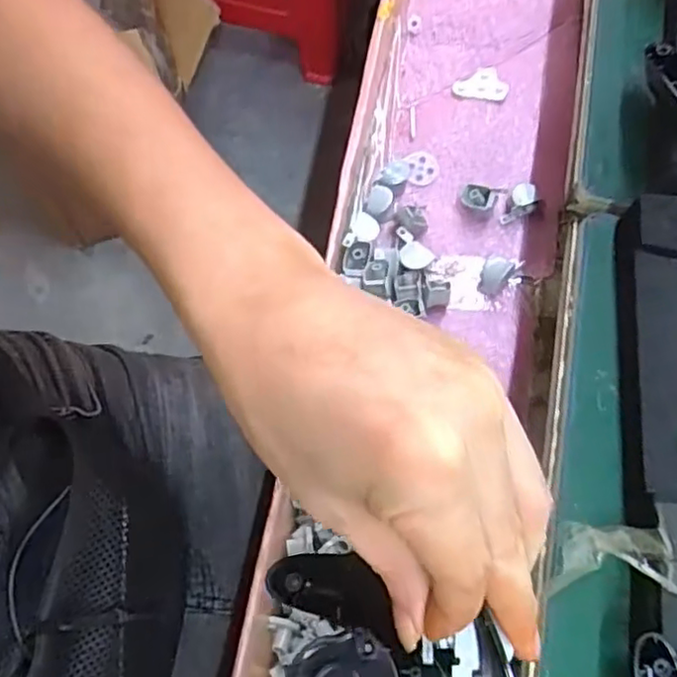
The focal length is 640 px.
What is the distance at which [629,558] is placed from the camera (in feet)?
1.017

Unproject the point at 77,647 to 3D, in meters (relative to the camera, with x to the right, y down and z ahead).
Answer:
(-0.151, 0.179, 0.369)

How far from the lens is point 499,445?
19.5 centimetres

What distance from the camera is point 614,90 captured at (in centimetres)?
42.8

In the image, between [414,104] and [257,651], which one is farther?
[414,104]

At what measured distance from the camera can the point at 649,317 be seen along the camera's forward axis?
347mm

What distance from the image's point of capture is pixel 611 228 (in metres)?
0.386

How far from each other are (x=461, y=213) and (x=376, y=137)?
0.317 ft

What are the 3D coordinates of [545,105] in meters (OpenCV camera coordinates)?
(0.170, -0.191, 0.525)

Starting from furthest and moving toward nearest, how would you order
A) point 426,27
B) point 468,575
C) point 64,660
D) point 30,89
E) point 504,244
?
point 426,27 > point 504,244 > point 64,660 > point 30,89 > point 468,575

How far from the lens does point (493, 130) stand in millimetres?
523

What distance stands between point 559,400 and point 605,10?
28.3cm

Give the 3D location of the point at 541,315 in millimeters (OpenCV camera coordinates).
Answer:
(152, -17, 479)

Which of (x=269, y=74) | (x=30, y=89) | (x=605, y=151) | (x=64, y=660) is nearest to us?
(x=30, y=89)

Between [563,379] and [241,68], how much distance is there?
1096mm

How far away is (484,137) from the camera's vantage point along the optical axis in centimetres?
52.3

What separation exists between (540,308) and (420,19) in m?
0.278

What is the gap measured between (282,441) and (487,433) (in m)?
0.065

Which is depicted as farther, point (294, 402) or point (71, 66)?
point (71, 66)

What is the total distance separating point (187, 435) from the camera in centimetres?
48.6

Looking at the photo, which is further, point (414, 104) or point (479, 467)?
point (414, 104)

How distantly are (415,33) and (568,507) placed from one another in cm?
41.8

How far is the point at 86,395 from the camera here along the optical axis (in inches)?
18.46
